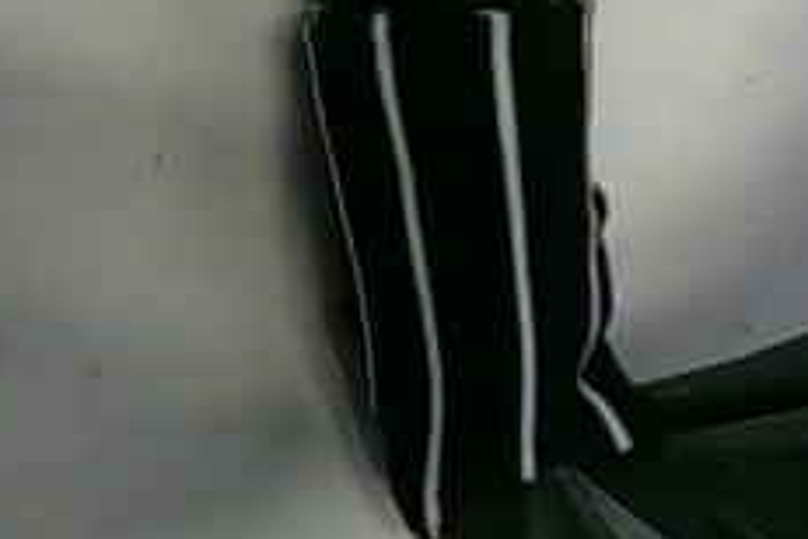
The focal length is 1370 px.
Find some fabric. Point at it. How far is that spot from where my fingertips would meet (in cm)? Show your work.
Where the fingertips would meet: pixel (237, 494), depth ~ 14.9 cm
Fabric: pixel (449, 57), depth ~ 15.9 cm
Forward = object depth - fingertip depth = 15.9 - 14.9 = 1.0 cm
Right of the fingertips ~ 2.4 cm
Down from the fingertips ~ -4.9 cm
Distance = sqrt(forward**2 + right**2 + down**2) = sqrt(1.0**2 + 2.4**2 + (-4.9)**2) = 5.5 cm
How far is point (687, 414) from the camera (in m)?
0.197
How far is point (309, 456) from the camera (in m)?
0.204
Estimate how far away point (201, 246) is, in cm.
18.2
